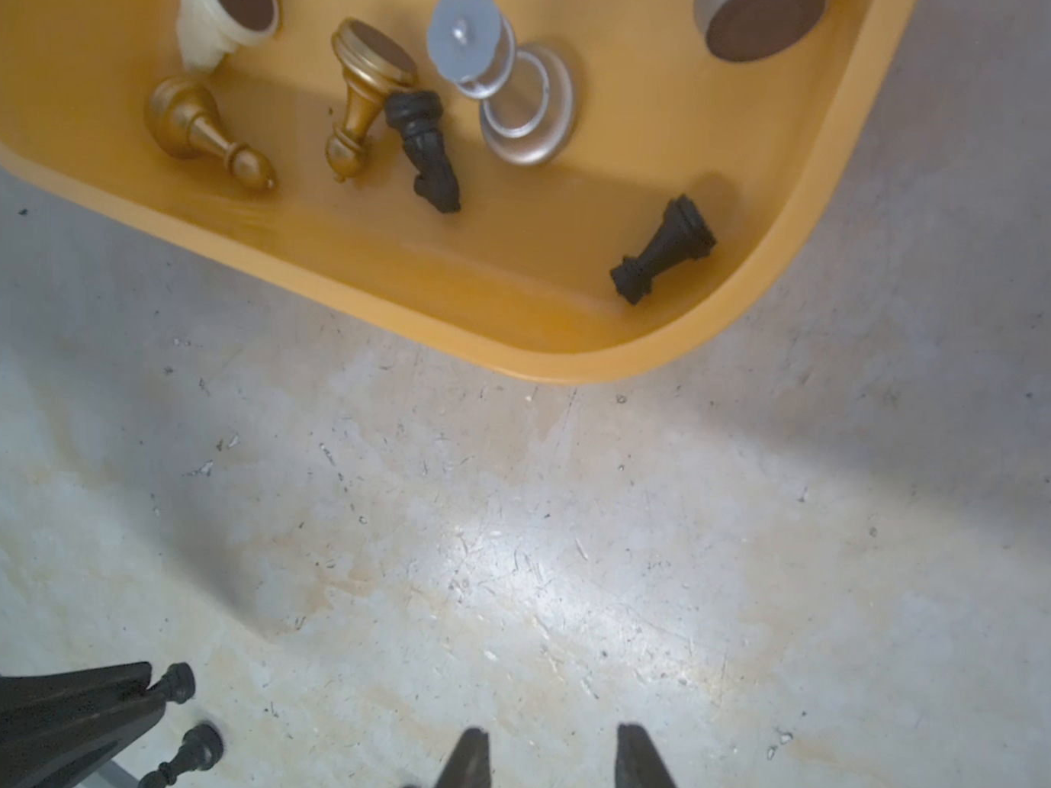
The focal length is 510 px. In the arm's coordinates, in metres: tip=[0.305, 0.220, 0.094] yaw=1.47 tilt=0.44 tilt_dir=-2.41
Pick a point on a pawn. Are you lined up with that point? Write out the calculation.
Pawn: pixel (682, 239)
Spot straight below the gripper: (640, 558)
Offset right in the image: about 0.012 m
Offset up in the image: about 0.092 m
Image right, in the arm's axes = (cos(yaw), sin(yaw)) = (cos(1.47), sin(1.47)) = (0.101, 0.995)
Image up, in the arm's axes = (-sin(yaw), cos(yaw)) = (-0.995, 0.101)
Move = offset right * image right + offset up * image up = 0.012 * (0.101, 0.995) + 0.092 * (-0.995, 0.101) = (-0.090, 0.021) m
Goal = tip + move = (0.305, 0.220) + (-0.090, 0.021) = (0.215, 0.241) m
Length of the move = sqrt((-0.090)^2 + 0.021^2) = 0.092 m
Lined up (within 0.02 m)? 0.092 >= 0.02, so no
